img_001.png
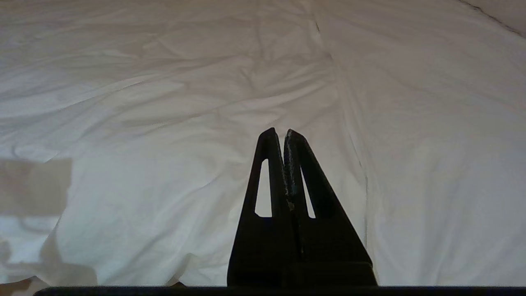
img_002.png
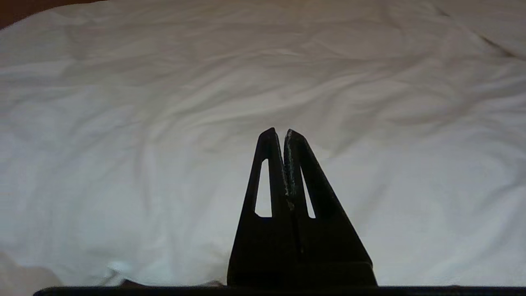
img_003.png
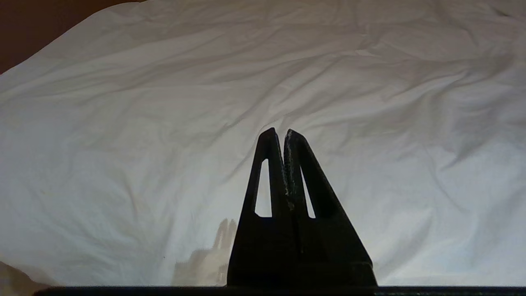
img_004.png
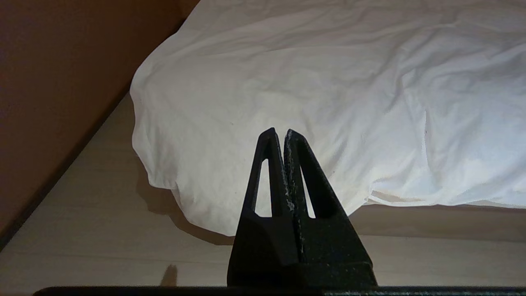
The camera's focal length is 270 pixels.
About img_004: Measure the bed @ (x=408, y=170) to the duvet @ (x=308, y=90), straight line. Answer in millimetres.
about 251 millimeters

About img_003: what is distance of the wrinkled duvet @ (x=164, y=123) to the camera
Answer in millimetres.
about 445 millimeters

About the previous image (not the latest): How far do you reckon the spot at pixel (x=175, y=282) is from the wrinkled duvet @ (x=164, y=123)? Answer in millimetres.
about 253 millimeters

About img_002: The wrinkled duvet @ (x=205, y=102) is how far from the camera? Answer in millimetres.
about 482 millimeters

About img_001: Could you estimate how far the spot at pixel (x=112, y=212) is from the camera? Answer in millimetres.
about 354 millimeters

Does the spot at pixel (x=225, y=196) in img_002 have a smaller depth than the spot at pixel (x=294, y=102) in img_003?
yep

